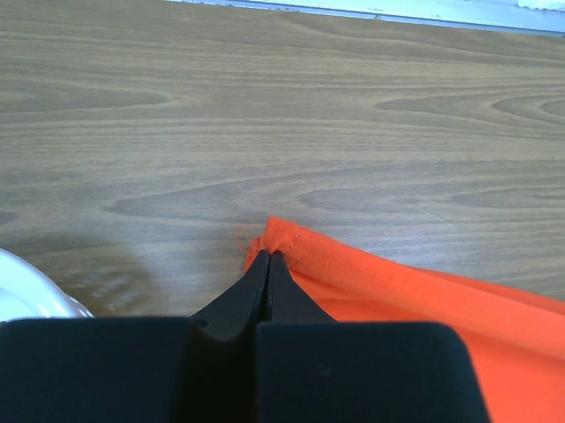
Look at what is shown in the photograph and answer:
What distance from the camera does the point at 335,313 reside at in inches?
8.83

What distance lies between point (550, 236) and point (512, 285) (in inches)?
2.08

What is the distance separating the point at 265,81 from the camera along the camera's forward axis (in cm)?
24.3

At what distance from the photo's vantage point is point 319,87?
0.250m

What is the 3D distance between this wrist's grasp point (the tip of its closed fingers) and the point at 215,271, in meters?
0.083

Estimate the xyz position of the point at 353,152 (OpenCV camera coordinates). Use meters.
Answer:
(0.049, -0.046, 0.247)

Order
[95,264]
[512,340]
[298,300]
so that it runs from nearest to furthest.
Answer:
1. [298,300]
2. [95,264]
3. [512,340]

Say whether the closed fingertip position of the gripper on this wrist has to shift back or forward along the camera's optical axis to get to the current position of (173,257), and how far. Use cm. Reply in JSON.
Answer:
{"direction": "forward", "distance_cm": 6.8}

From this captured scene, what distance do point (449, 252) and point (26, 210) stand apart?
281mm

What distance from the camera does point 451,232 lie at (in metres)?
0.253

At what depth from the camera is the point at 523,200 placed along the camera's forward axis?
0.267 meters

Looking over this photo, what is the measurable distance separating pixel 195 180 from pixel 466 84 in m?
0.224

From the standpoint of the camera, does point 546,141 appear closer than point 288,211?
No

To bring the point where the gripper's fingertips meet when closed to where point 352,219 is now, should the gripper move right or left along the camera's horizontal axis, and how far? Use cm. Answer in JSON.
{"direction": "right", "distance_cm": 5.3}

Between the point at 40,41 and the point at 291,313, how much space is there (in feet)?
0.824

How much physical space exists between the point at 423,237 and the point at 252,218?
12.4 centimetres

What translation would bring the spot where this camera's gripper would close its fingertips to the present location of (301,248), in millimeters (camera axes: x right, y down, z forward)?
(16, 4, 73)

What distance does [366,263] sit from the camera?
22.7 centimetres

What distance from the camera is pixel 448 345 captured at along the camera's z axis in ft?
0.106

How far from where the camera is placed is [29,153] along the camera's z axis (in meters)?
0.210

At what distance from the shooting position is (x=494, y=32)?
28.4 cm

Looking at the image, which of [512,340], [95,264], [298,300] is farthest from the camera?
[512,340]

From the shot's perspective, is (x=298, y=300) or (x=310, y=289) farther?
(x=310, y=289)

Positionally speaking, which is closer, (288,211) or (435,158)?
(288,211)

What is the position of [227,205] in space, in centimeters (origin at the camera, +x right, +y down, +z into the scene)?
(-3.8, -0.7, 22.7)

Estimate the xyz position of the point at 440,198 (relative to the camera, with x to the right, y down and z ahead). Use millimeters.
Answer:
(115, -13, 255)

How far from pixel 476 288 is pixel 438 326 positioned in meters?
0.249
